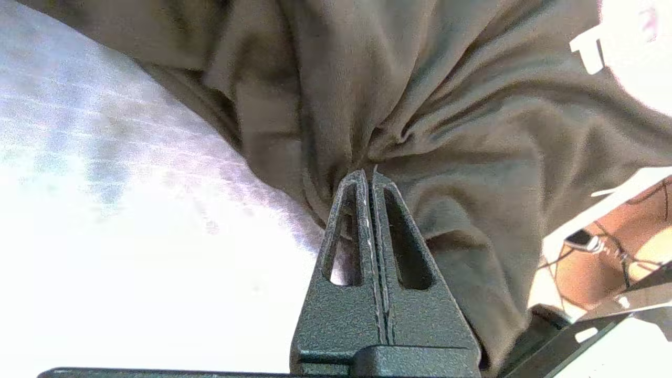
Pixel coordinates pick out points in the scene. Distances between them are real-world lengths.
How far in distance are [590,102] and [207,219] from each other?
0.648 feet

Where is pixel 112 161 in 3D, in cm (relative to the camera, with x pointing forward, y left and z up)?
(12.4, 8.2, 1.2)

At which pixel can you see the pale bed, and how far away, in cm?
[105, 210], 12.7 cm

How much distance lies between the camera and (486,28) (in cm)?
14.8

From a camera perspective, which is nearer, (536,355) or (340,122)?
(340,122)

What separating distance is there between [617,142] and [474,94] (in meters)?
0.102

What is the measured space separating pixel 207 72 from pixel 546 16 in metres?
0.146

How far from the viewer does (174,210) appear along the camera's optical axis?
0.135 metres

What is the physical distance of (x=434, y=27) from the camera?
14.0cm

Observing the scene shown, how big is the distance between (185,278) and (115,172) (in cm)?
5.1

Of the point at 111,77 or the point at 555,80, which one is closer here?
the point at 111,77

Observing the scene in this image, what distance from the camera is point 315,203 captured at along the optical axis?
139 mm

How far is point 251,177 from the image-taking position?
5.52 inches

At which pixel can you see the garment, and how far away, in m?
(447, 121), 0.149 m

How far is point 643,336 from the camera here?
33.5cm

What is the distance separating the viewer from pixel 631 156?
0.634 ft

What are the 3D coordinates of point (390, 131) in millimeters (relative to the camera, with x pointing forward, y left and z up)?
(138, -22, 25)

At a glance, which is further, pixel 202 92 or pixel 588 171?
pixel 588 171

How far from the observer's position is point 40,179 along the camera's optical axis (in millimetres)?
118
